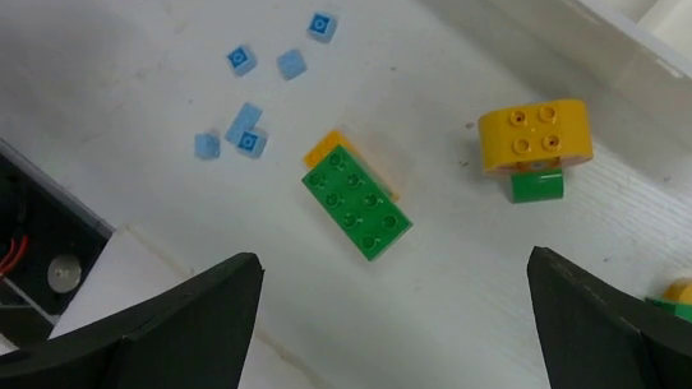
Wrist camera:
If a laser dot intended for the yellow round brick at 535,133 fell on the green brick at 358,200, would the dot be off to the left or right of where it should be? Left
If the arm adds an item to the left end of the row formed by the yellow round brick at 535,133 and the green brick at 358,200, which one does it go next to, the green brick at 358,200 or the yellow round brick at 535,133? The green brick
